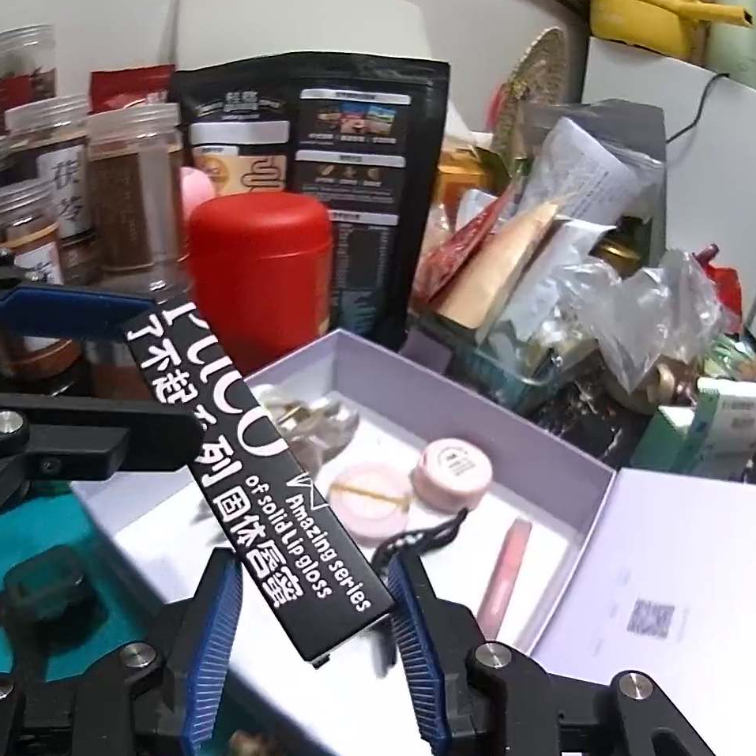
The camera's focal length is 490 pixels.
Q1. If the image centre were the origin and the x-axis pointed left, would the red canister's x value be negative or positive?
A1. positive

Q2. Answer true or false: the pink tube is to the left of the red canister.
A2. false

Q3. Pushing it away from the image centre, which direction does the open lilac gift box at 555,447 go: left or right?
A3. right

